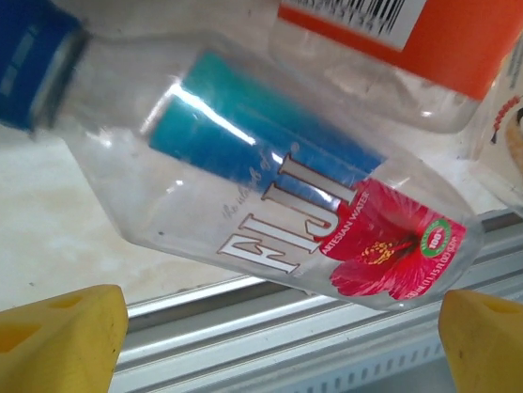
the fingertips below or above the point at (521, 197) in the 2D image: below
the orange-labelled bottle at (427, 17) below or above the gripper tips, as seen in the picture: above
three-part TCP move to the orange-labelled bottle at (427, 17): 0.027 meters to the right; 0.067 meters up; 0.006 meters forward
